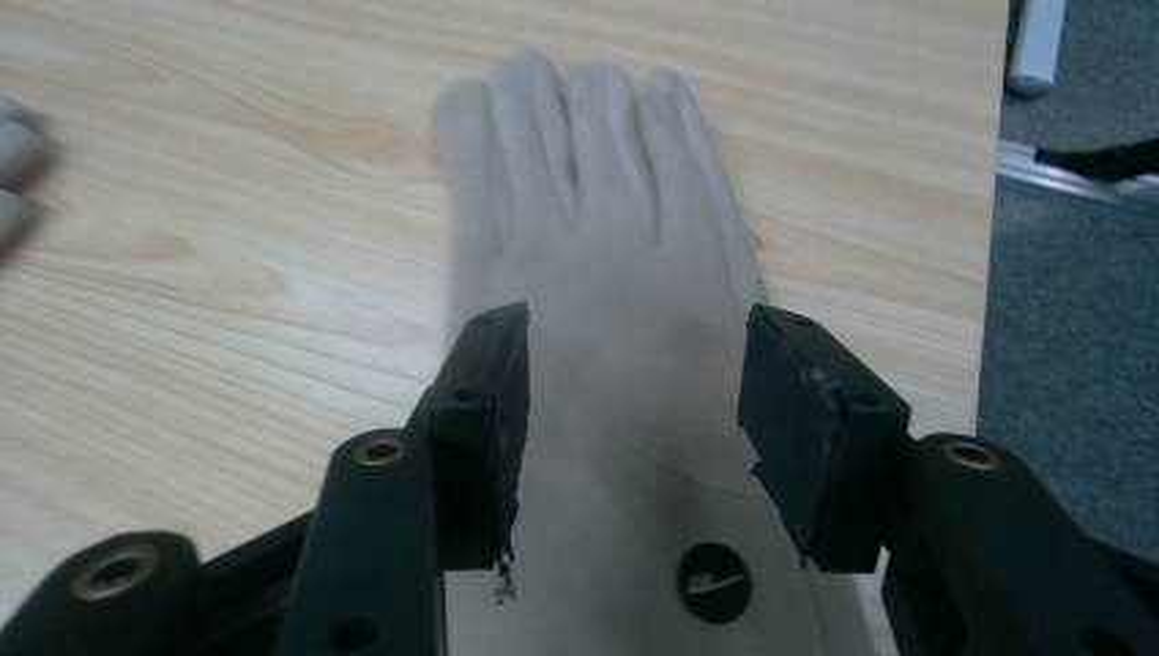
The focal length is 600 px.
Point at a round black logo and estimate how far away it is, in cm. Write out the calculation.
Pixel: (714, 580)
Edge pixels: (679, 583), (750, 583)
Size in the image = 750 − 679 = 71 px
True size ≈ 1.5 cm
Distance = focal length × true size / size in the image = 600 × 1.5 / 71 = 12.7 cm
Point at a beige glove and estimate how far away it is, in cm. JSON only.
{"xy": [602, 236], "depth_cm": 17.0}
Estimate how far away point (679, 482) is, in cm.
13.6
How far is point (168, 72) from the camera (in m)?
0.23
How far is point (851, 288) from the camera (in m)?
0.17
